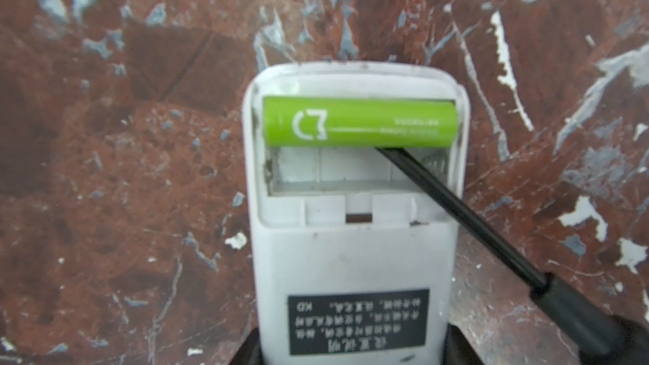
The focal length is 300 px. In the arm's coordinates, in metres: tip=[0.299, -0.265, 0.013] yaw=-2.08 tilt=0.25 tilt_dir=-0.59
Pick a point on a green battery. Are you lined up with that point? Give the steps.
Green battery: pixel (302, 121)
Going straight down, the gripper lands at: (356, 347)
Offset right in the image ≈ -0.012 m
Offset up in the image ≈ 0.067 m
Image right, in the arm's axes = (cos(yaw), sin(yaw)) = (cos(-2.08), sin(-2.08)) = (-0.487, -0.873)
Image up, in the arm's axes = (-sin(yaw), cos(yaw)) = (0.873, -0.487)
Move = offset right * image right + offset up * image up = -0.012 * (-0.487, -0.873) + 0.067 * (0.873, -0.487) = (0.064, -0.022) m
New position = tip + move = (0.299, -0.265) + (0.064, -0.022) = (0.363, -0.287) m
Length of the move = sqrt(0.064^2 + (-0.022)^2) = 0.068 m
Lined up (within 0.02 m)? 0.068 >= 0.02, so no
